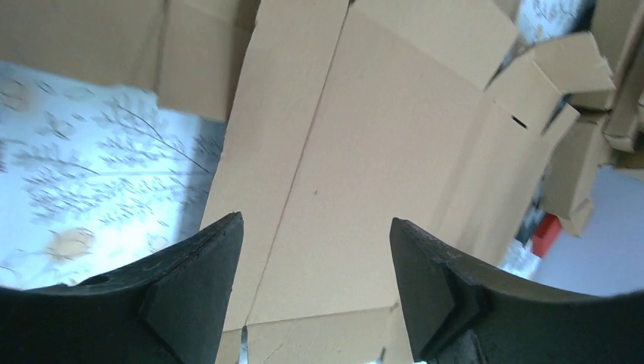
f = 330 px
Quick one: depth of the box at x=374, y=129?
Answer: about 26.8 cm
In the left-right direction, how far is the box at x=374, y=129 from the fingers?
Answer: right by 4.4 cm
